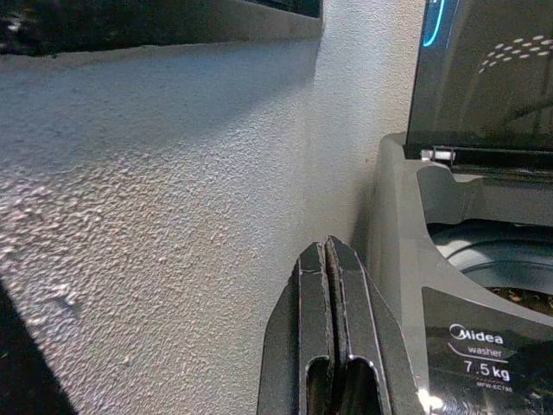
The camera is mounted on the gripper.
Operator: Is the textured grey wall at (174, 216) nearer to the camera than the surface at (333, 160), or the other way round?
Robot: The closer one is the textured grey wall at (174, 216).
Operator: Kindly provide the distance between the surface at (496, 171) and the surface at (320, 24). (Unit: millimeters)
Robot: It comes to 348 mm.
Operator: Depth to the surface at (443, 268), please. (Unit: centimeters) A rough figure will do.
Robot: That's 29 cm.
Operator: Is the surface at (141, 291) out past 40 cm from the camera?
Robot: No.
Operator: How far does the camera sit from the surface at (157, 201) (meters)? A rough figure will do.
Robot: The depth is 0.18 m.
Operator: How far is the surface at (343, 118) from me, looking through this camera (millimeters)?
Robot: Around 665 mm.
